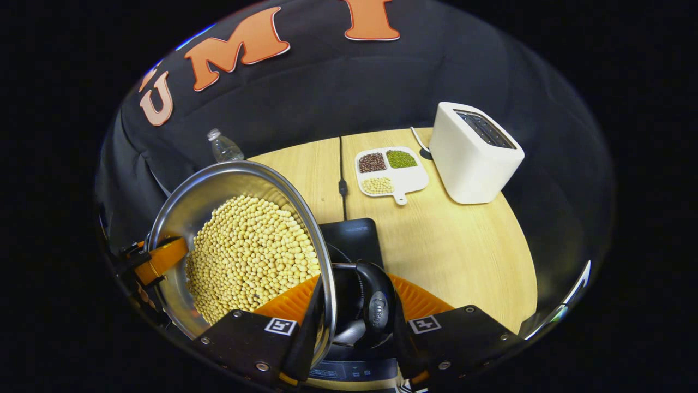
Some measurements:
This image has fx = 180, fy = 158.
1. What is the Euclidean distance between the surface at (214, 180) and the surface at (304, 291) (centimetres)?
18.4 cm.
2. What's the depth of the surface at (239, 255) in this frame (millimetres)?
171 mm.
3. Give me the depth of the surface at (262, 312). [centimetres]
7.3 cm.
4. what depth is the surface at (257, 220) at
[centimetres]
19.0 cm.
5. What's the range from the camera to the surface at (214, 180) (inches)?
6.7 in.
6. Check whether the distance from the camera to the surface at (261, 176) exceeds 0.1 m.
Yes.
